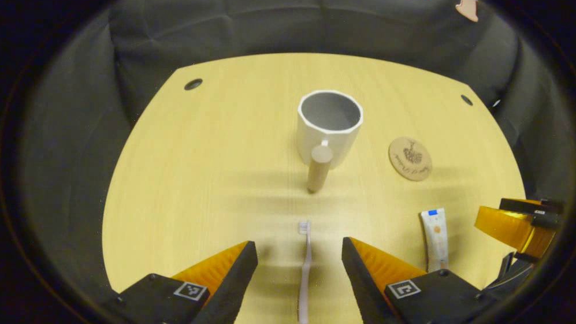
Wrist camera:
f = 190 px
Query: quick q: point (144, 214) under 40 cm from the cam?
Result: yes
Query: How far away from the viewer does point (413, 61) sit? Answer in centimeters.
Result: 49.0 cm
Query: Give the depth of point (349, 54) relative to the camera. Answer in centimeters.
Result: 53.9 cm
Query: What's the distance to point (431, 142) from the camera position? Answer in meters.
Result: 0.293 m
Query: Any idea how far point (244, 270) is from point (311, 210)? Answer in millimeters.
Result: 153 mm
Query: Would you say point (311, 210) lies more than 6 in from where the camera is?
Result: yes
